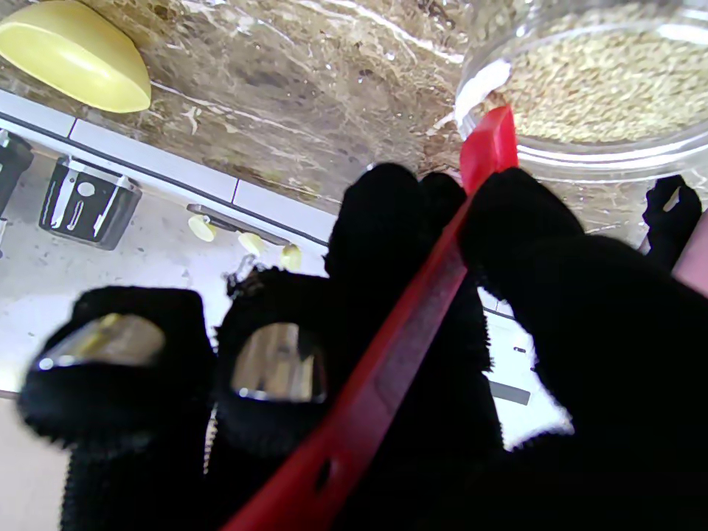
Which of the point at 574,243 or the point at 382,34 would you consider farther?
the point at 382,34

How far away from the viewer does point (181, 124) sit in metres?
0.424

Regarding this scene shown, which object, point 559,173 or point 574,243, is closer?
point 574,243

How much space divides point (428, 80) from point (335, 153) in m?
0.157

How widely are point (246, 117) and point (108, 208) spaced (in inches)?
12.64

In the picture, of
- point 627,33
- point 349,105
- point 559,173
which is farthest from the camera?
point 349,105

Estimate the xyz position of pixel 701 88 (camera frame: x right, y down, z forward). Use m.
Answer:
(0.092, -0.047, 0.104)

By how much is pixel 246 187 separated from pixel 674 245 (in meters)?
0.599

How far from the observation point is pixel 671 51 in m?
0.093

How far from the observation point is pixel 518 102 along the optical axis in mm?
127

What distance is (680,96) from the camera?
109mm

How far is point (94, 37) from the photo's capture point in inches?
10.26

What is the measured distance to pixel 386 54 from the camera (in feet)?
0.800

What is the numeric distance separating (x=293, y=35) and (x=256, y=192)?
45.7 cm

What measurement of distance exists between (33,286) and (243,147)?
1.109 ft

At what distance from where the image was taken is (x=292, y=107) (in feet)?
1.093

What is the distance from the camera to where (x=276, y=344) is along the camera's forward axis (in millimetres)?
62

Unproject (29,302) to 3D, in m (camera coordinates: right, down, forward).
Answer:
(-0.415, 0.047, 0.513)

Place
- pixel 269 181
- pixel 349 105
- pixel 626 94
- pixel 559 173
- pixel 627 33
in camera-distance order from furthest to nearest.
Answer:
pixel 269 181, pixel 349 105, pixel 559 173, pixel 626 94, pixel 627 33

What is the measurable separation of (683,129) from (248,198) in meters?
0.625

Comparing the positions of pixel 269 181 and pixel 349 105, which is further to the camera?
pixel 269 181

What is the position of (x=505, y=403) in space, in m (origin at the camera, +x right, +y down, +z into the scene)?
(0.360, 0.327, 0.953)

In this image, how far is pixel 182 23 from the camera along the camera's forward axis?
0.261 metres
